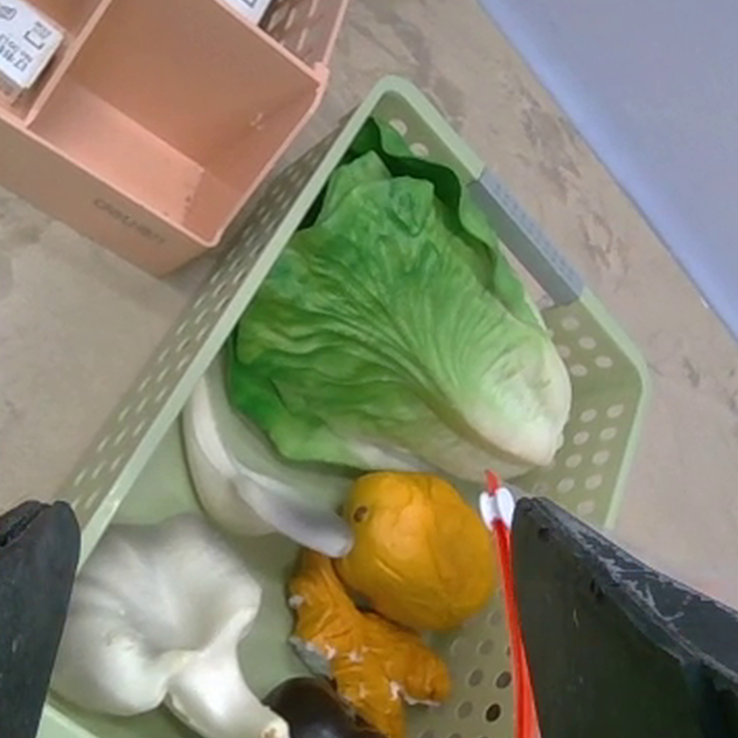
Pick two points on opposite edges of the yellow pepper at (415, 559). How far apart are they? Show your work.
Actual size ~ 6.9 cm
Edges: (415, 472), (415, 630)
Size in pixels = 630 - 472 = 158 px
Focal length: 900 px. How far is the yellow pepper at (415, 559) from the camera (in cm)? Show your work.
Depth = focal length * actual size / size in pixels = 900 * 6.9 / 158 = 39.3 cm
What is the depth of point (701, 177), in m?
0.639
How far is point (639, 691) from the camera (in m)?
0.088
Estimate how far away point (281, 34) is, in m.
0.395
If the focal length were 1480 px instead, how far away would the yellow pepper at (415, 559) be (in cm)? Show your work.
Depth = focal length * actual size / size in pixels = 1480 * 6.9 / 158 = 64.6 cm
